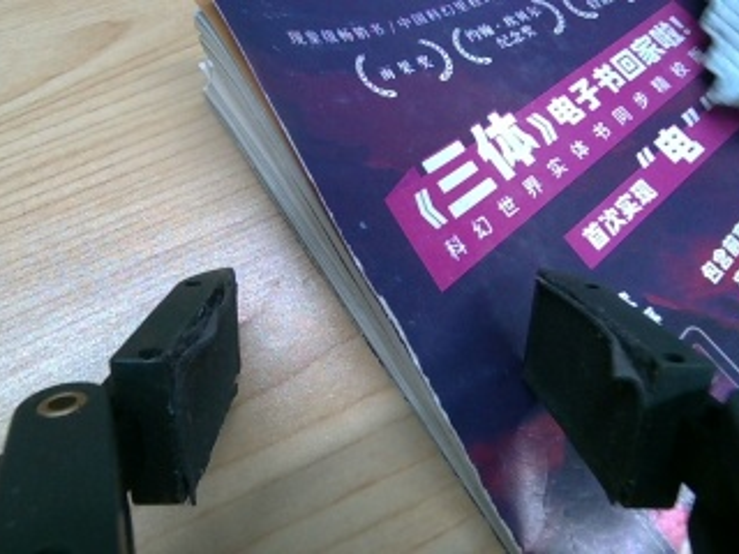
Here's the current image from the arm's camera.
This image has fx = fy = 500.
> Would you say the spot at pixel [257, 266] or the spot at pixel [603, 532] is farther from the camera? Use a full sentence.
Depth comparison of the spot at pixel [257, 266] and the spot at pixel [603, 532]: the farther is the spot at pixel [257, 266].
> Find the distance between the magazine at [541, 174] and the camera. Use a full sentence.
The z-distance from the camera to the magazine at [541, 174] is 11.2 cm.
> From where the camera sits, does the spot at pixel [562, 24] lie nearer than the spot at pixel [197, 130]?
no
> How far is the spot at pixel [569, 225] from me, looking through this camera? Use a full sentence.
The camera is separated from the spot at pixel [569, 225] by 10.8 cm.
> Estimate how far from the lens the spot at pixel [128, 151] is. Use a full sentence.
From the look of it, the spot at pixel [128, 151] is 12.0 cm from the camera.
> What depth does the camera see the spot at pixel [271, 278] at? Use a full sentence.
Along the camera's viewing axis, the spot at pixel [271, 278] is 11.4 cm out.
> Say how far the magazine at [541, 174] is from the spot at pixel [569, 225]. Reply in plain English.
Straight-line distance, the magazine at [541, 174] to the spot at pixel [569, 225]: 1.3 cm.
